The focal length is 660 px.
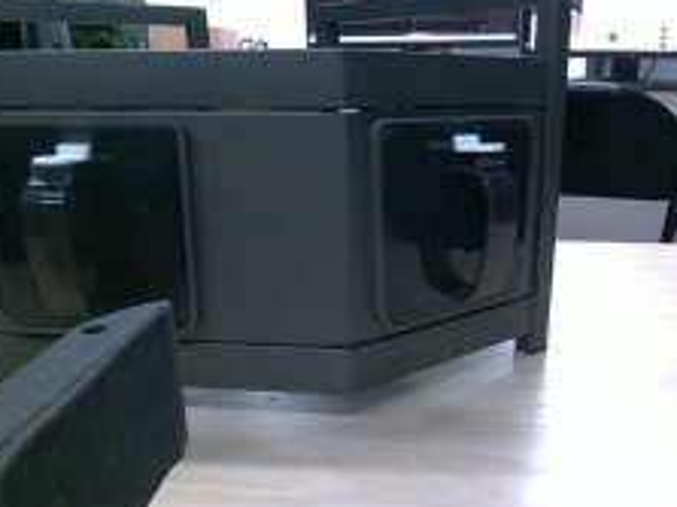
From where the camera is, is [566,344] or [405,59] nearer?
[405,59]

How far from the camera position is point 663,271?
536 mm

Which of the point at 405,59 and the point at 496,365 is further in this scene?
the point at 496,365

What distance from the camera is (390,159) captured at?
27.0 centimetres

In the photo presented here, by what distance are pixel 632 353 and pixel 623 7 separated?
1.631 metres

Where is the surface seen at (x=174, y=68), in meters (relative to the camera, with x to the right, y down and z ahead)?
(-0.062, -0.072, 0.272)

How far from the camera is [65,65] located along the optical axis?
28.2cm

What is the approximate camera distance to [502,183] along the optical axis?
0.956 feet

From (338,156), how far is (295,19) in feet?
12.143

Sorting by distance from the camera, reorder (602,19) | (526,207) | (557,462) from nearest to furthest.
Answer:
(557,462) < (526,207) < (602,19)

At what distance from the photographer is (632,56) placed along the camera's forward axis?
1.726 metres

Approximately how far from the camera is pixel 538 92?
0.319 meters

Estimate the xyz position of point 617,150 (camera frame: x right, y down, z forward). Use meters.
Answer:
(0.439, -0.163, 0.998)

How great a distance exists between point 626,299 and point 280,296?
0.298m

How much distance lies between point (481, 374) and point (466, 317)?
0.044m

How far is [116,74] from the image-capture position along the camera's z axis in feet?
0.912

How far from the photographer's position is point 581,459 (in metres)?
0.253

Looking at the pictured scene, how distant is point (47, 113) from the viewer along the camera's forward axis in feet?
0.936

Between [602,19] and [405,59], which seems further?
[602,19]

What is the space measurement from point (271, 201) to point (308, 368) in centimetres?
7.2

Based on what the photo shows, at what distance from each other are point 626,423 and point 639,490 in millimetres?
55

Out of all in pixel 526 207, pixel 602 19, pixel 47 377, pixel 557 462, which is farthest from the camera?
pixel 602 19

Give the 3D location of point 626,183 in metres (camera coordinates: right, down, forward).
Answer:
(0.461, -0.112, 1.009)
